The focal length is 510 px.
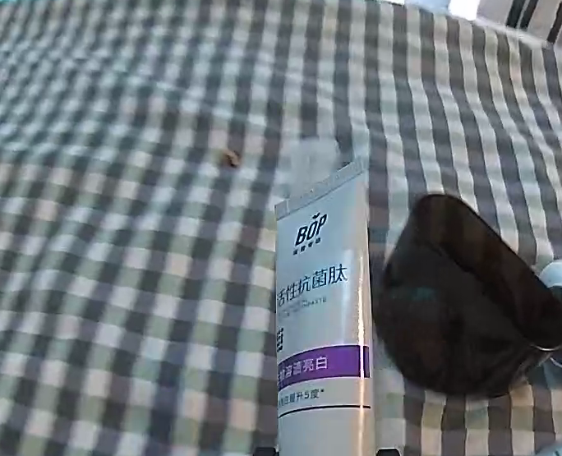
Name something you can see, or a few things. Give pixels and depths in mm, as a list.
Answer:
- white tube [324,350]: 108 mm

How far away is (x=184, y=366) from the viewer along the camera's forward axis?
18.3 cm

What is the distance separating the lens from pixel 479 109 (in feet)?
0.950

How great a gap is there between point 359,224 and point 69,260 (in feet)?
0.482

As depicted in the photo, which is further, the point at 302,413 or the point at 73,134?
the point at 73,134

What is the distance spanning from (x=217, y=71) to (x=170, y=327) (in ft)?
0.549

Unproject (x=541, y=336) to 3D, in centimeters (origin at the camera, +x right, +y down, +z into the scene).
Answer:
(8.8, 3.4, 15.3)

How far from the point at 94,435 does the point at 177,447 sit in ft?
0.105

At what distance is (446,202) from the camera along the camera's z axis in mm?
174

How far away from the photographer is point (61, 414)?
0.166 meters

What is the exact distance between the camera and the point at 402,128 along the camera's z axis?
0.274 m

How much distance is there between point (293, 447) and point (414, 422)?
0.281ft

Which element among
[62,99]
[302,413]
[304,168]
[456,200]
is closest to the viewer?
[302,413]

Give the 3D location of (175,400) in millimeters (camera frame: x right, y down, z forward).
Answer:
(-39, 61, 173)

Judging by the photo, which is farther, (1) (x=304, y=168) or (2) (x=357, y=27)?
(2) (x=357, y=27)

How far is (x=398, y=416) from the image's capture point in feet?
0.559

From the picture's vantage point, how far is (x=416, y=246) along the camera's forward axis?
16.8 cm

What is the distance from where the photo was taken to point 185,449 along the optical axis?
16.1 cm
